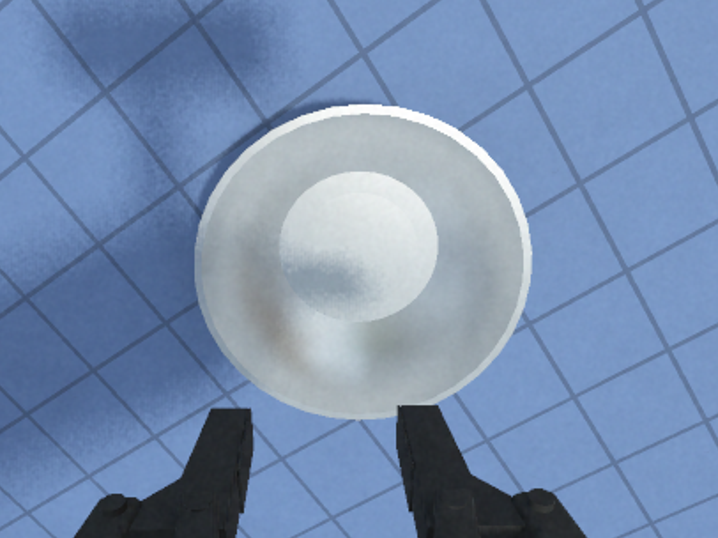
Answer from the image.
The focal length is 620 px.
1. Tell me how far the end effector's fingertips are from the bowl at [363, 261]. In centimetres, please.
13.8 centimeters away.
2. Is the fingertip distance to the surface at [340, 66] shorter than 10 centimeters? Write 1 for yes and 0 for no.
0
